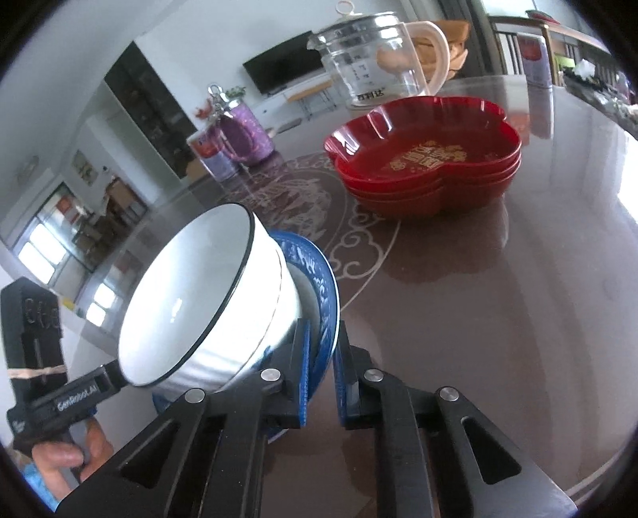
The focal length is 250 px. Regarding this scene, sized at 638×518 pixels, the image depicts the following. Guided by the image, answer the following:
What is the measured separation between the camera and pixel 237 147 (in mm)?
400

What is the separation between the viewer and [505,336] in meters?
0.103

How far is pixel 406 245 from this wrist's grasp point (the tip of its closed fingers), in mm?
95

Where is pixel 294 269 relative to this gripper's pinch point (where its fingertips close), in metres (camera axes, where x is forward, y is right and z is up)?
(0.018, -0.014, 0.033)

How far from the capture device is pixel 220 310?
0.251ft

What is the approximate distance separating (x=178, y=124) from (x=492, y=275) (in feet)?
11.560

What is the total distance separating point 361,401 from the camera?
0.070 meters

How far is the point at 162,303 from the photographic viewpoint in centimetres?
14.3

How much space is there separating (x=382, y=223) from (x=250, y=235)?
134 mm

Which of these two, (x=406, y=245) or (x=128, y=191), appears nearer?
(x=406, y=245)

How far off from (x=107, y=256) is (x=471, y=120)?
493.0 cm

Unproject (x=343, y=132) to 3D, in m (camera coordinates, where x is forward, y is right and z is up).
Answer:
(0.226, 0.029, 0.134)

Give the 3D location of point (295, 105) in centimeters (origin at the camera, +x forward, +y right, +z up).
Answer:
(230.6, -22.2, 174.2)

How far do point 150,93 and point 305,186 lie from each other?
346.8 cm

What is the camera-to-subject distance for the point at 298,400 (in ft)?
0.231

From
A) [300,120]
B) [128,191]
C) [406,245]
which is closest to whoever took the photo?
[406,245]

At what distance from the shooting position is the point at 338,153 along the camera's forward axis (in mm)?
215

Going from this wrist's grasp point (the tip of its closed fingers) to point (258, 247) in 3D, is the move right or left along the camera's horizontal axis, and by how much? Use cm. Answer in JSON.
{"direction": "left", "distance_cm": 2.4}

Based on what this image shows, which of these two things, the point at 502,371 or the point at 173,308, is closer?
the point at 502,371

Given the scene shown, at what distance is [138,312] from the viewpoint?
13.0cm

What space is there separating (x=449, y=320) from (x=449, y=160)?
13.9 centimetres

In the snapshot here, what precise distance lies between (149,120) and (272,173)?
346.7 cm

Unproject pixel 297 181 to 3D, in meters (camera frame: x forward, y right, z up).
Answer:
(0.314, -0.025, 0.108)

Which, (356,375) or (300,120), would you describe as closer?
(356,375)

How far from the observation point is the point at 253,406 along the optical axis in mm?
63

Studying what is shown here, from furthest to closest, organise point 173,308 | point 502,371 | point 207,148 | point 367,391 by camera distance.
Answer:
point 207,148, point 173,308, point 502,371, point 367,391

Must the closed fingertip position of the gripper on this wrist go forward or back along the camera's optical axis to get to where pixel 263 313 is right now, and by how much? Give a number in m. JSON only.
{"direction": "back", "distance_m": 0.036}
